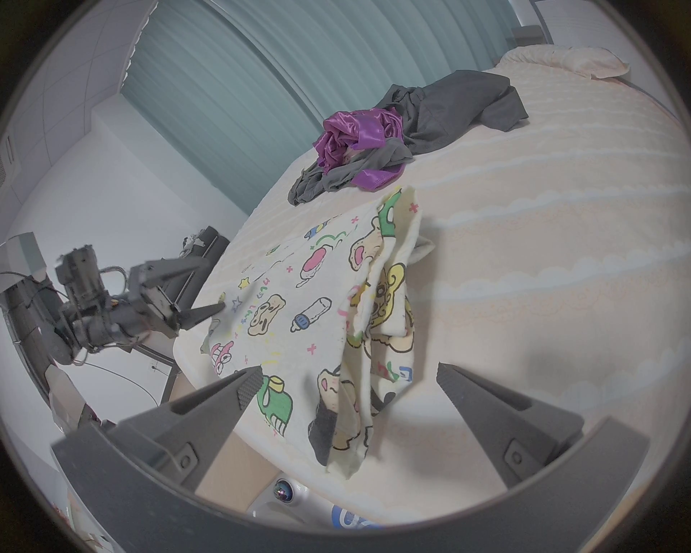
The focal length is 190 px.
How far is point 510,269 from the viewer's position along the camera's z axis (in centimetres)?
10.4

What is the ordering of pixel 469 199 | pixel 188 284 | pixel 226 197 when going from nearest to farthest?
1. pixel 469 199
2. pixel 188 284
3. pixel 226 197

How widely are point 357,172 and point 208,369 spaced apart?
1.383ft

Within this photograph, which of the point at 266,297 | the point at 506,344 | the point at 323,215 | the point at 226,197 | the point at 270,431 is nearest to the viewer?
the point at 506,344

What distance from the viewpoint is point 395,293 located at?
10.4cm

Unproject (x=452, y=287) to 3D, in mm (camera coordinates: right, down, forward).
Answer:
(79, 7, 125)

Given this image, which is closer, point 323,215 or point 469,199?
point 469,199

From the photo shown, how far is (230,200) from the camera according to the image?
2.115m

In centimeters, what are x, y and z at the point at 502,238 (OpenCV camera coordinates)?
(12.4, -3.0, 11.9)

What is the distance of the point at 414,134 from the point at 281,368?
14.40 inches

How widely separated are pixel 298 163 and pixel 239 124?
1069 mm

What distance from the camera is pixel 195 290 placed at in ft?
5.482

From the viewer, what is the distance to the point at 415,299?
13.8cm

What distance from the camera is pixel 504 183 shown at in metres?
0.141

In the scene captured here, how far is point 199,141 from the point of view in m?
1.408

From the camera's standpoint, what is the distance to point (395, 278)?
0.352 ft

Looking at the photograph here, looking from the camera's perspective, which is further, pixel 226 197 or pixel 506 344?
pixel 226 197

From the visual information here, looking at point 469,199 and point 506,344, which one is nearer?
point 506,344

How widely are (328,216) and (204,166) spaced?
2.445 metres

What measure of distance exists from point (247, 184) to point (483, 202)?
2.407 meters

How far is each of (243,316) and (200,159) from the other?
2524 millimetres

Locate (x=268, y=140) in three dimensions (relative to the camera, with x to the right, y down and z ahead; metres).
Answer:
(-0.722, -1.286, 1.435)

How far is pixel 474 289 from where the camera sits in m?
0.114
